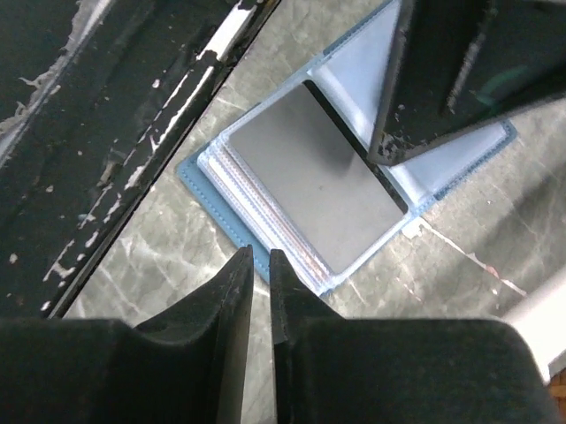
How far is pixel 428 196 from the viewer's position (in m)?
0.217

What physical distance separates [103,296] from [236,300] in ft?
0.464

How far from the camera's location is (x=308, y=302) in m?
0.090

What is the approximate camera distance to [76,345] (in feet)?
0.104

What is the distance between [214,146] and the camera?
0.667 ft

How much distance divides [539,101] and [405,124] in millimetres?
43

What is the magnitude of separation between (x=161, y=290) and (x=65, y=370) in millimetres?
184

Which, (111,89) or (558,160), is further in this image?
(558,160)

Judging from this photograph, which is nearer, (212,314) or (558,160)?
(212,314)

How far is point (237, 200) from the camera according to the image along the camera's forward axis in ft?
0.678

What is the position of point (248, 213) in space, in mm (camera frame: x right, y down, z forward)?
(-19, 1, 208)

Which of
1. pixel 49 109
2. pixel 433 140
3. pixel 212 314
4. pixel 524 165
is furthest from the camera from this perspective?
pixel 524 165

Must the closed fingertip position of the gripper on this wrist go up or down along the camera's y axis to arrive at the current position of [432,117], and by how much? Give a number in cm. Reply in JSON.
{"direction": "up", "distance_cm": 5.3}

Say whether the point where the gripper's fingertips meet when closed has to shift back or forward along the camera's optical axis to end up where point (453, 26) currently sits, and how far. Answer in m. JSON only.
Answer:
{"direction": "back", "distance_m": 0.032}

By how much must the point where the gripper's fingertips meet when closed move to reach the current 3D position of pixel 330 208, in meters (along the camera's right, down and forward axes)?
(0.035, -0.020, 0.063)

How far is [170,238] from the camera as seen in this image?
0.205 m

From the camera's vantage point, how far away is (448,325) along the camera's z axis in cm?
3.4

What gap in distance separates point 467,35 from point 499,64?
1.4 centimetres

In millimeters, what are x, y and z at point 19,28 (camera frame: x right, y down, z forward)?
(-132, -92, 187)

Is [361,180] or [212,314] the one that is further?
[361,180]

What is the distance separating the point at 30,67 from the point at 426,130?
191 millimetres

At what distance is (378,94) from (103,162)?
6.03 inches

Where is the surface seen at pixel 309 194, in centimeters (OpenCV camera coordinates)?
(1.5, -0.9, 21.1)

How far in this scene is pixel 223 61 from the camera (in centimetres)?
20.3

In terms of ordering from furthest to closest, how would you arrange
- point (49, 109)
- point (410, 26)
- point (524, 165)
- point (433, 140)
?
point (524, 165), point (49, 109), point (433, 140), point (410, 26)

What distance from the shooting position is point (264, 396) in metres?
0.214

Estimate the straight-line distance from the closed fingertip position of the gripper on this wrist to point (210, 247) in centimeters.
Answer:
6.6
